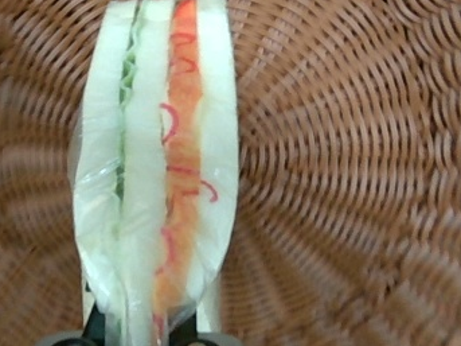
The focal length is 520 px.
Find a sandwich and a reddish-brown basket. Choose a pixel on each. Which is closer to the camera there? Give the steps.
Sandwich: at (156, 177), depth ≈ 15.1 cm
Reddish-brown basket: at (387, 82), depth ≈ 24.2 cm
Depths: 15.1 < 24.2
Closer: sandwich
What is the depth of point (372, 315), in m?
0.258
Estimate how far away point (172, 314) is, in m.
0.134
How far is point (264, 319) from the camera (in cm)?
27.6
